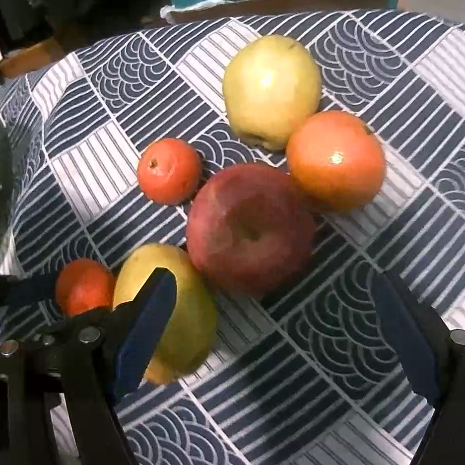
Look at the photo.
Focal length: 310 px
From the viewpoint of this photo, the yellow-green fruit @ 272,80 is 17.8 cm away.
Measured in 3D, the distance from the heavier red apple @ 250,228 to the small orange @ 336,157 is 5.9 cm.
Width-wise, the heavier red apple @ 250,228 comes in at 6.5 cm.
